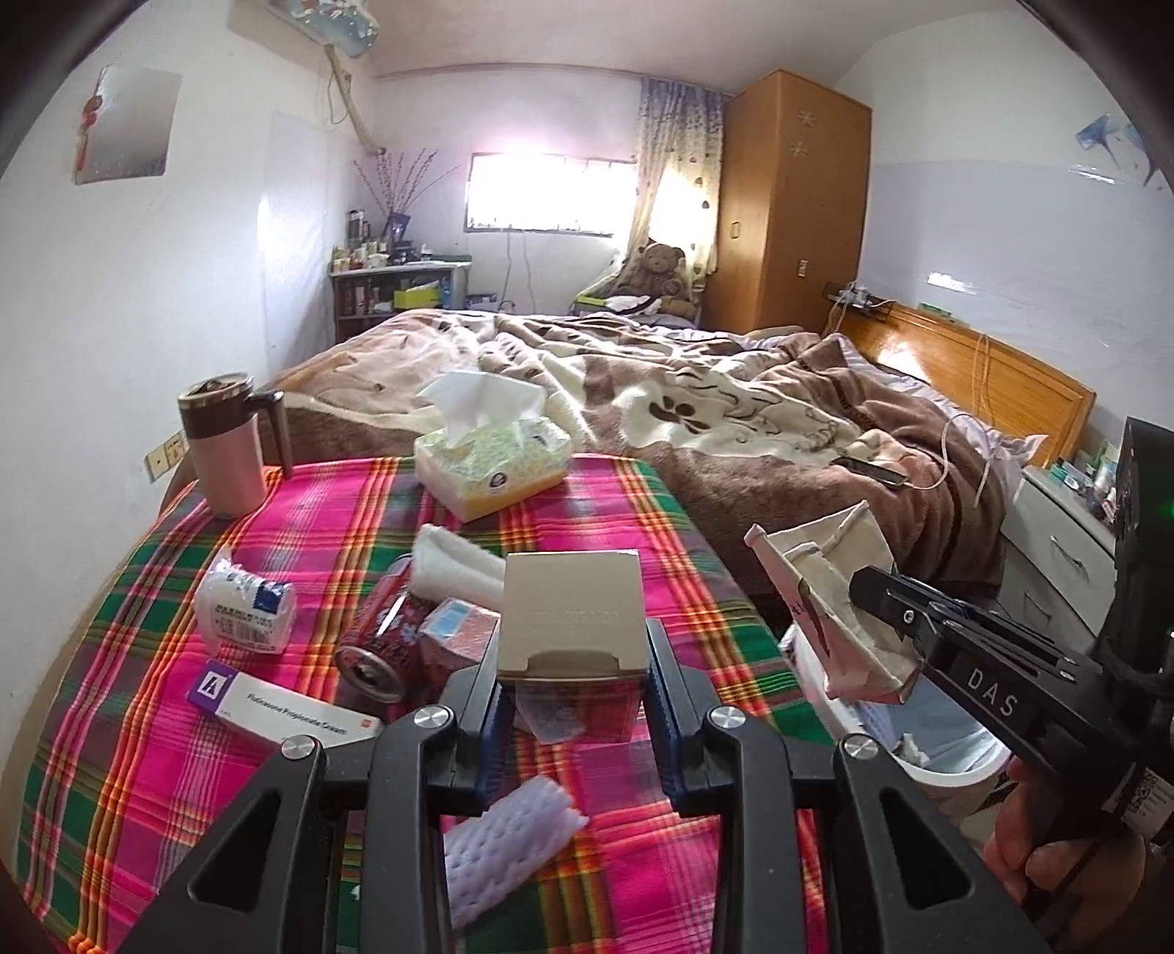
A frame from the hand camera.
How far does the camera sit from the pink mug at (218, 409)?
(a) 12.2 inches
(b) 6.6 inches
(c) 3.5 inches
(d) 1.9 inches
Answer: (a)
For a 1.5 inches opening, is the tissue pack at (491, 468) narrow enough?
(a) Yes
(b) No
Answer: (b)
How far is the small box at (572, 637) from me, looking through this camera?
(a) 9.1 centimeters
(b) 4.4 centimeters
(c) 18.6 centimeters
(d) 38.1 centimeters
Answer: (a)
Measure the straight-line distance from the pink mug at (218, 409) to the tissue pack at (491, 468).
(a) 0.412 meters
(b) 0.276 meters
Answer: (b)
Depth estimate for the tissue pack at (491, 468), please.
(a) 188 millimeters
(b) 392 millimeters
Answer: (b)
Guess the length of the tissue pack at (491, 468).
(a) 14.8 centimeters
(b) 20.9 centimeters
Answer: (a)
